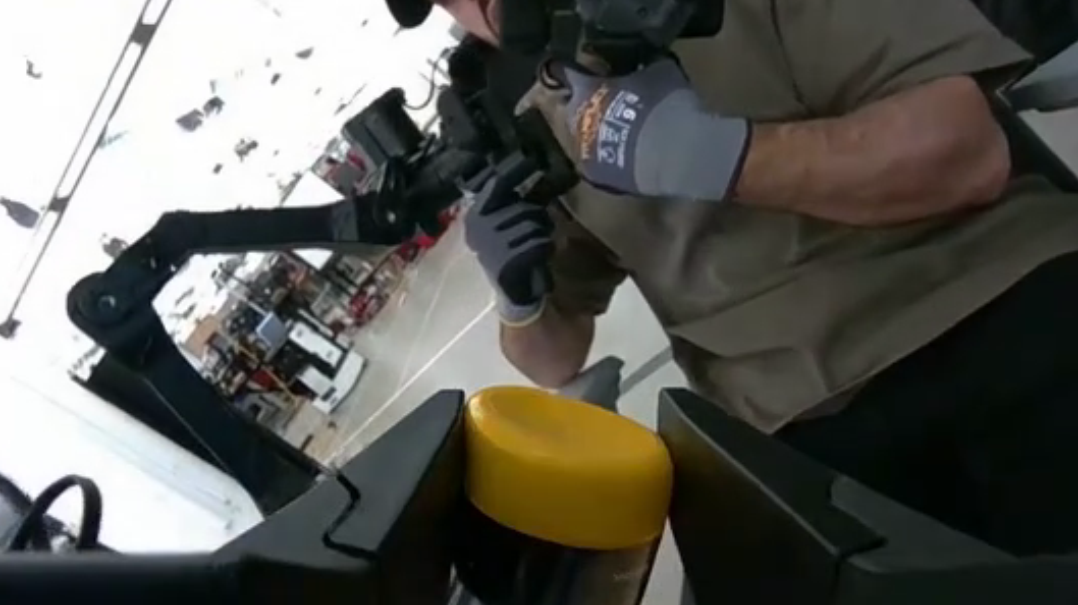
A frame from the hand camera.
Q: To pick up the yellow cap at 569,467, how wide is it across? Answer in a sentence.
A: My estimate is 0.029 m.
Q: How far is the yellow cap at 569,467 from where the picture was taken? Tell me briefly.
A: 0.087 m.
